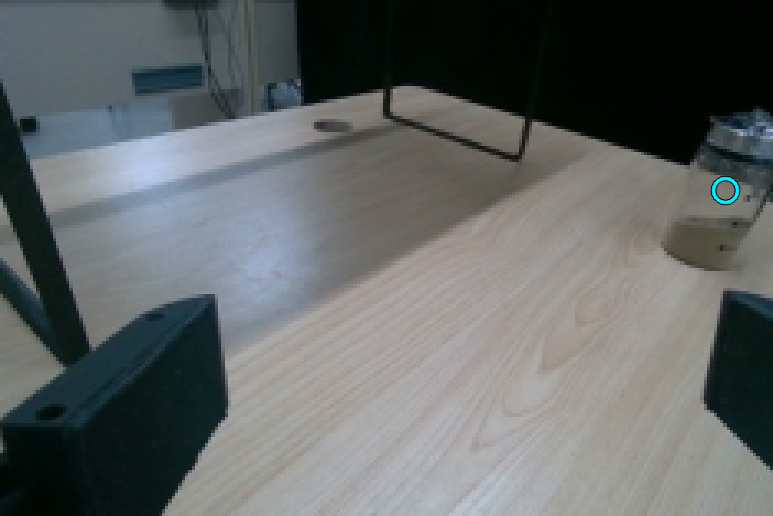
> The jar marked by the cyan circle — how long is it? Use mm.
133
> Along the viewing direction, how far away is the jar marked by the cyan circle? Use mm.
412
